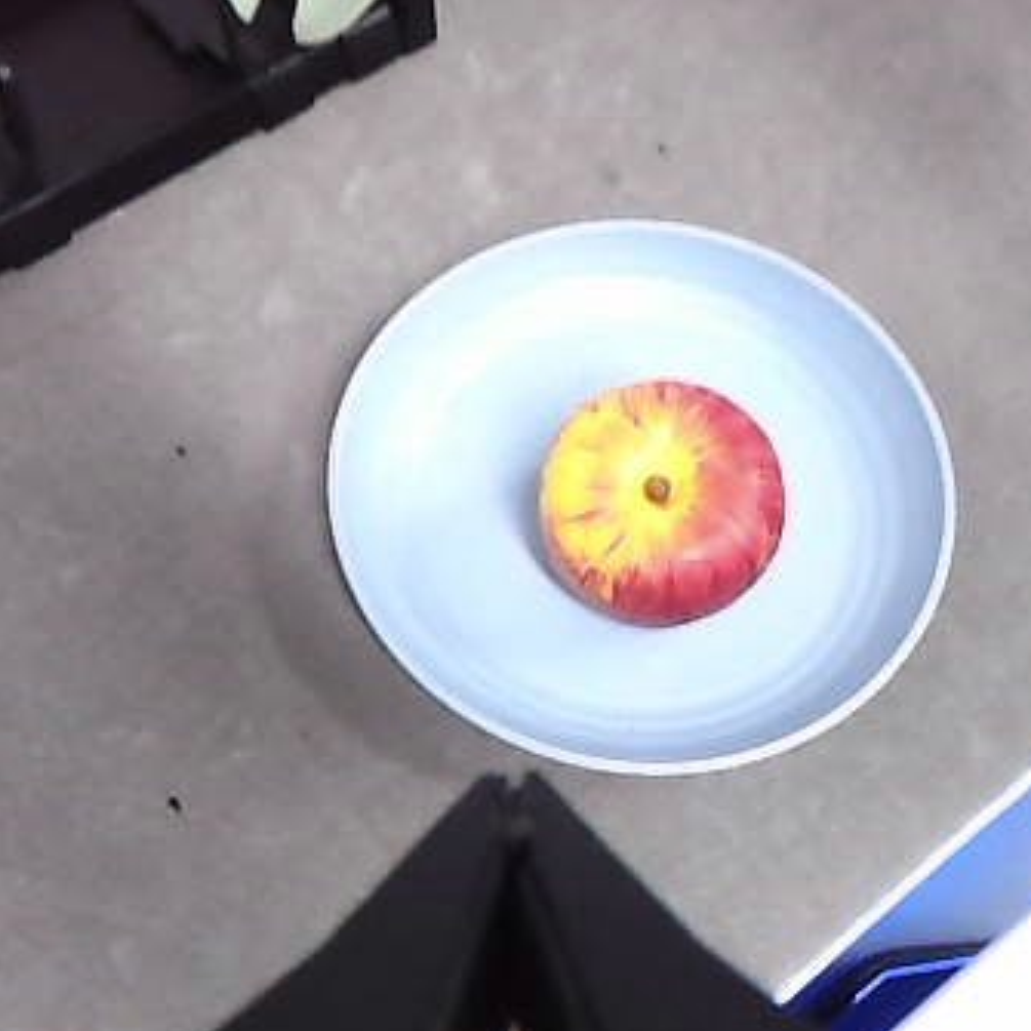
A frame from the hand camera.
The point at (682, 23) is 0 mm above the work surface.
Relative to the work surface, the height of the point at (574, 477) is 52 mm.
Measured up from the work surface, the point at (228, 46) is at 22 mm.
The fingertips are 288 mm off the work surface.
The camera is 412 mm above the work surface.
